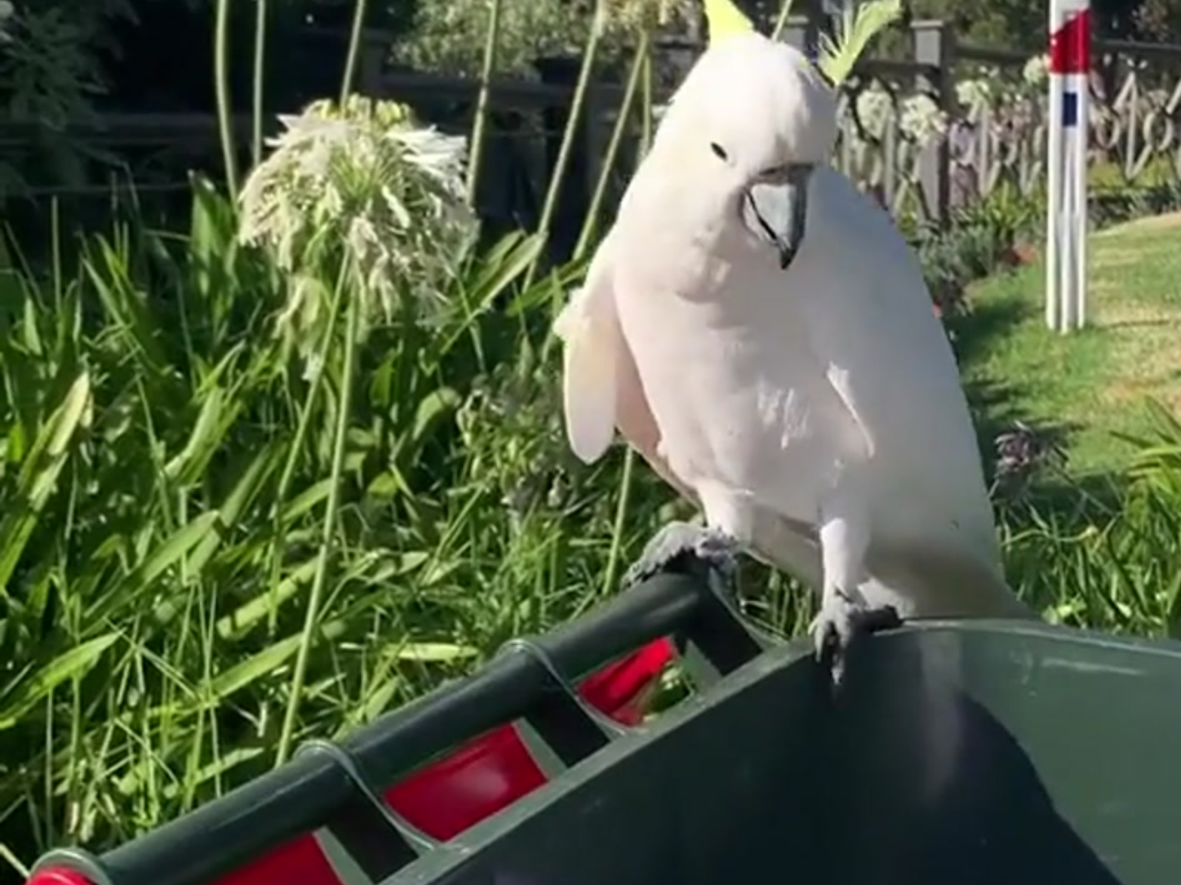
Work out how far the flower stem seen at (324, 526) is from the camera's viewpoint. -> About 216.1 cm.
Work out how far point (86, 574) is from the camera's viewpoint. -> About 224.8 cm.
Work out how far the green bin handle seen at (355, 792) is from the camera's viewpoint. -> About 137.4 cm.
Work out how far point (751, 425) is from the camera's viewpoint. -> About 200.5 cm.
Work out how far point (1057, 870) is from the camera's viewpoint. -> About 160.5 cm.
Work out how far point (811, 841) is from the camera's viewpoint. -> About 157.2 cm.
